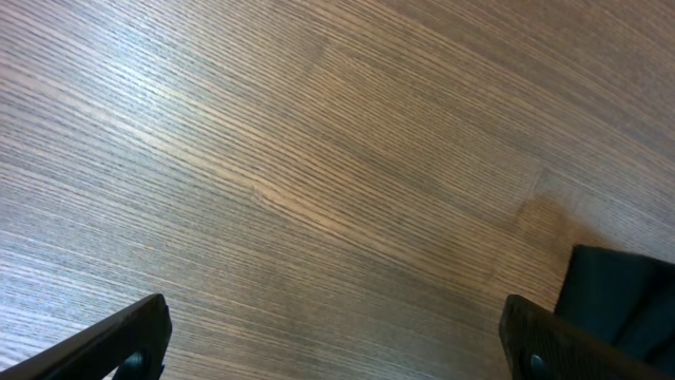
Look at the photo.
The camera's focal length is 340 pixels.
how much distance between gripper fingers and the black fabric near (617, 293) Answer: 25.8 cm
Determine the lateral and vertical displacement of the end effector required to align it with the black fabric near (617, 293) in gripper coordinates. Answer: right 20.4 cm, down 10.4 cm
